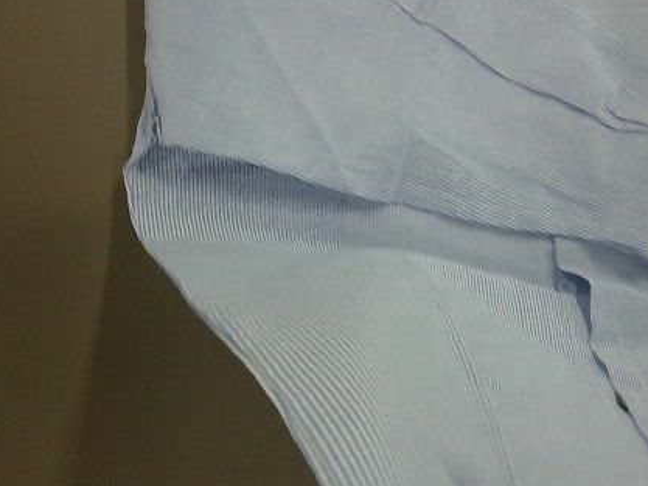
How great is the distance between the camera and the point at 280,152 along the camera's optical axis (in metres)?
0.39

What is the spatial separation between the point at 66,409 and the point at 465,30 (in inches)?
13.04

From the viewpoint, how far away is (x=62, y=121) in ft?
1.37

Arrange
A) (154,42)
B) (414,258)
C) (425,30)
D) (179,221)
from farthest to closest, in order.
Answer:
(425,30), (414,258), (154,42), (179,221)

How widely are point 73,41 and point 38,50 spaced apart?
0.069ft

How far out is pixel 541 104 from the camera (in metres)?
0.47

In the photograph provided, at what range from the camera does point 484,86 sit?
0.46 m

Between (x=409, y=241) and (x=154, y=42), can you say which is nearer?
(x=154, y=42)

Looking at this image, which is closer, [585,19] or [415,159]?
[415,159]

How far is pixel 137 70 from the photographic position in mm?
428

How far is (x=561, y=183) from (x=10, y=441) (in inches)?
14.14

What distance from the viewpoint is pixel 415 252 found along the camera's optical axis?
42.4cm

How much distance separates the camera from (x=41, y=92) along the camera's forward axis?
1.368ft

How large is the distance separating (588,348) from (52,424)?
1.049 feet

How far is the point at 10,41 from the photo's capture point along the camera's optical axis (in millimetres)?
419

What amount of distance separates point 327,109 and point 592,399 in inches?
9.27

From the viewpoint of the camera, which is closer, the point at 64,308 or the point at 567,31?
the point at 64,308

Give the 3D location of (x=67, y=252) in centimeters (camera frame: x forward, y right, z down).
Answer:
(40.9, -14.5, 0.5)

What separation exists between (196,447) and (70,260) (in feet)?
0.42

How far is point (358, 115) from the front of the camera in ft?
1.40

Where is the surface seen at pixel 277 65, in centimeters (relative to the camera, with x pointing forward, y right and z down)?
(42.0, -2.7, -10.2)

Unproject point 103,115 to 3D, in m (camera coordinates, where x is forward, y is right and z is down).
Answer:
(0.421, -0.128, -0.074)

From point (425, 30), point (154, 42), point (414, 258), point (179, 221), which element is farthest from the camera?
point (425, 30)
